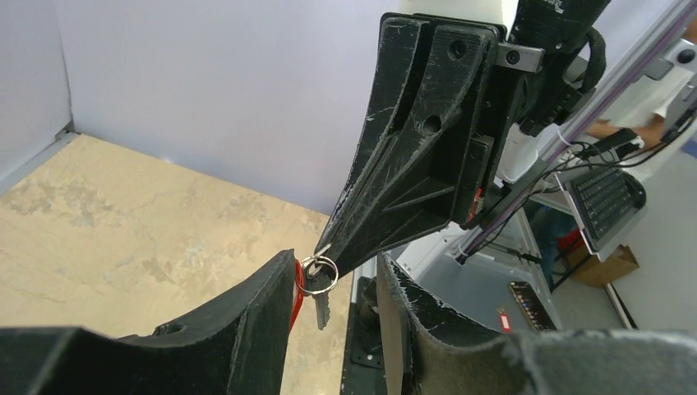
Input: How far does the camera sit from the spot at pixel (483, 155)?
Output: It's about 17.5 centimeters away.
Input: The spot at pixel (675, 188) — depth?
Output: About 228.4 centimeters.
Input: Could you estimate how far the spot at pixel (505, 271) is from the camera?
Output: I'd estimate 101.4 centimeters.
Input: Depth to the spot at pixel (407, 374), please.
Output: 6.5 centimeters, roughly.
